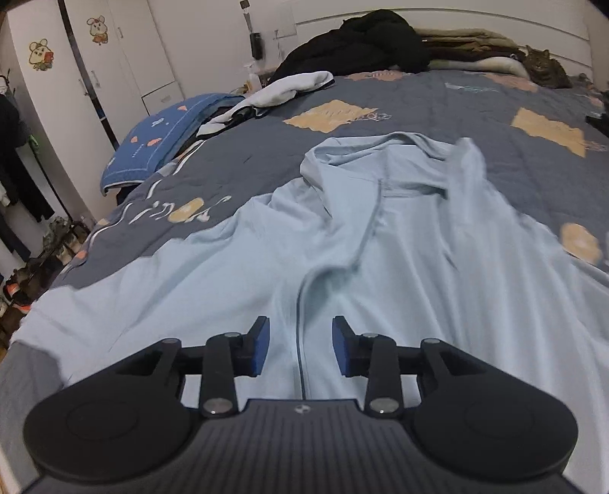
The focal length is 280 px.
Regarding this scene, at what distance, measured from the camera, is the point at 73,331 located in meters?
0.27

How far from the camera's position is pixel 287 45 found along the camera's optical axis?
1.40 meters

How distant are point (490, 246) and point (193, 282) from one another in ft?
0.96

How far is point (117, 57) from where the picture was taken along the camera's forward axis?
1259 mm

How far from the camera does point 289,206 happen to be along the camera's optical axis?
323mm

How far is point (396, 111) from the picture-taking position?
0.56 metres

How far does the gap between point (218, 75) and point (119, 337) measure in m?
2.06

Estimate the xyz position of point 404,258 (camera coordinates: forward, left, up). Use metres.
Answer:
(0.238, -0.090, -0.003)

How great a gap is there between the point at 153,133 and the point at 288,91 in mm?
538

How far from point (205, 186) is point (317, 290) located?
335mm

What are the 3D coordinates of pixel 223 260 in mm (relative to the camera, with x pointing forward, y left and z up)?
(289, 81, -5)

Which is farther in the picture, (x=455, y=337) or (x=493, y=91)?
(x=493, y=91)

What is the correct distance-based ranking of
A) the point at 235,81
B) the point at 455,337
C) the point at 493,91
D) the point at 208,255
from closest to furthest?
the point at 455,337
the point at 208,255
the point at 493,91
the point at 235,81

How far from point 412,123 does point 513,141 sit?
20.9cm

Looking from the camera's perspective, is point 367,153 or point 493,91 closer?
point 367,153

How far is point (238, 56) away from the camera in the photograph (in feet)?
5.08

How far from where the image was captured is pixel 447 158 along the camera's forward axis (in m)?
0.34

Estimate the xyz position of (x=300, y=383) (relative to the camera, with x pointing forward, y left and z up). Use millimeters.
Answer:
(183, 1, -89)

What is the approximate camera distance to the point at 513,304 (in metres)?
0.17

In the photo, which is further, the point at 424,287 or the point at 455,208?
the point at 455,208

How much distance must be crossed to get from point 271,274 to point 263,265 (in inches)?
0.62

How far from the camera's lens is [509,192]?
28.6cm

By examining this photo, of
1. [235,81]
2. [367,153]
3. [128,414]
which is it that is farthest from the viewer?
[235,81]
